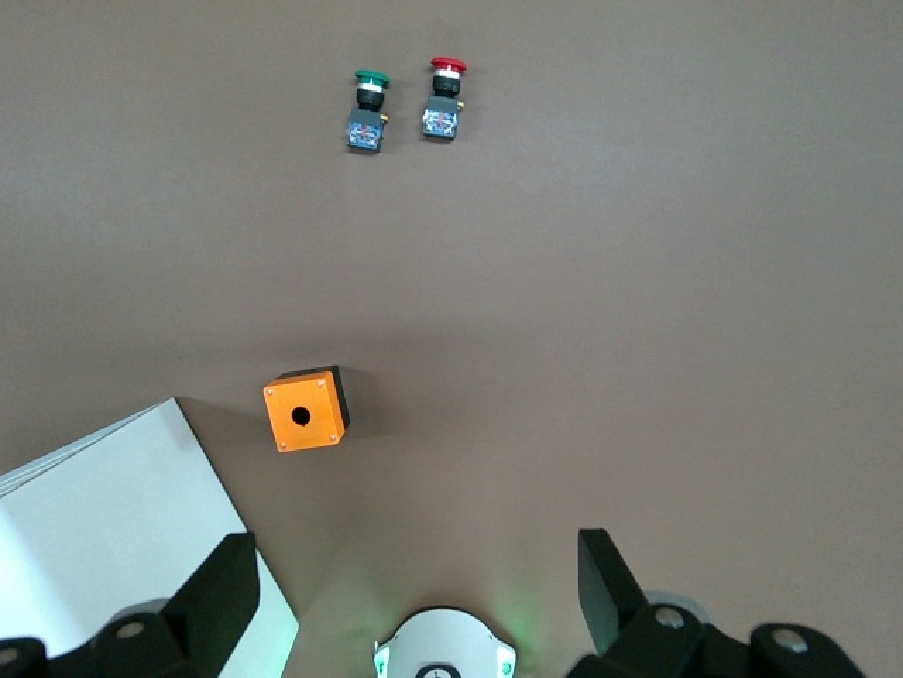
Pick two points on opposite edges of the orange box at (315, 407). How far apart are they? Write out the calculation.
Physical span ≈ 8.4 cm
Endpoints: (270, 416), (345, 402)
Span in pixels = √((345 − 270)² + (416 − 402)²) = 76 px
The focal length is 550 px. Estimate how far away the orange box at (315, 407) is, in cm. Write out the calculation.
Distance from the camera = focal length × physical span ÷ span in pixels = 550 × 8.4 ÷ 76 = 60.8 cm
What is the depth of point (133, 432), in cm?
57.0
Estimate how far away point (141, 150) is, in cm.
61.5
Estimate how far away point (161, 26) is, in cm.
58.7
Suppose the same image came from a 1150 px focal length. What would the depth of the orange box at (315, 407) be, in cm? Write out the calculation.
Distance from the camera = focal length × physical span ÷ span in pixels = 1150 × 8.4 ÷ 76 = 127.1 cm
